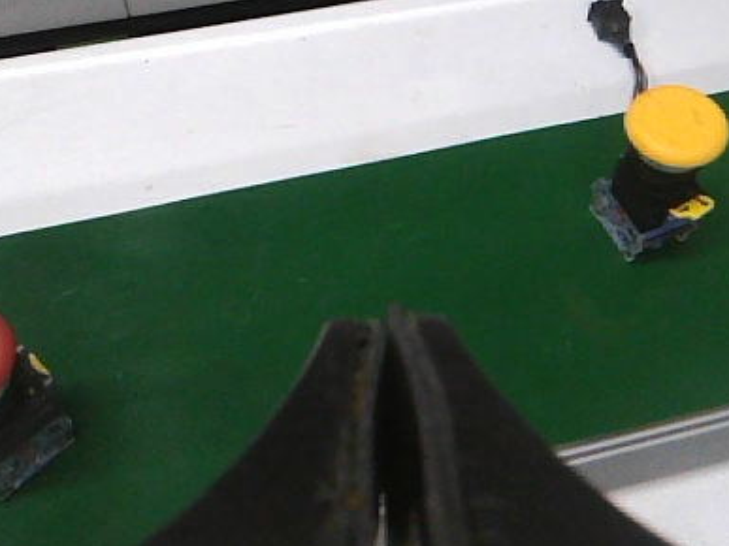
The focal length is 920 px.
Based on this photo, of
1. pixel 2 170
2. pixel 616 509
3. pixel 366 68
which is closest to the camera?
pixel 616 509

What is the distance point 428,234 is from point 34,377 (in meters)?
0.169

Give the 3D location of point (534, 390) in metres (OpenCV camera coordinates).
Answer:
(0.066, 0.045, 0.367)

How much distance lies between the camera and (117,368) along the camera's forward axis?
0.373 m

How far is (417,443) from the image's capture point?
0.093m

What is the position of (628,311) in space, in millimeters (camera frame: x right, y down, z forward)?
(108, 16, 382)

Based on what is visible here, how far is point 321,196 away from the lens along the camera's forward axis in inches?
16.22

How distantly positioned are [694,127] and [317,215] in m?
0.161

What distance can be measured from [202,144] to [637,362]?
10.56 inches

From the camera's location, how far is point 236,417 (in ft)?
1.192

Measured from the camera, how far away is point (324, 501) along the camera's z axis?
76 mm

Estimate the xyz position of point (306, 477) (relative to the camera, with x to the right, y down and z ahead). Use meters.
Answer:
(-0.005, 0.017, 0.081)

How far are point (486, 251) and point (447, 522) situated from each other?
1.074 ft

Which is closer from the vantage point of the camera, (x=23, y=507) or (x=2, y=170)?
(x=23, y=507)

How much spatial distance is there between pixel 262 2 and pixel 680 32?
26.3cm

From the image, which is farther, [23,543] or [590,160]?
[590,160]

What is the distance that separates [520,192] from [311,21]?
22.3 cm

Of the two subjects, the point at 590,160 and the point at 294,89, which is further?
the point at 294,89

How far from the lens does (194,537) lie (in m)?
0.071

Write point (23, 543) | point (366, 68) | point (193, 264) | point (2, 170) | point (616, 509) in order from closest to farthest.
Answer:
point (616, 509) → point (23, 543) → point (193, 264) → point (2, 170) → point (366, 68)

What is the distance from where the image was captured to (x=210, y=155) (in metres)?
0.511

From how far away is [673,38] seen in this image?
21.96 inches

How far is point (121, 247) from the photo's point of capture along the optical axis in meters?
0.400
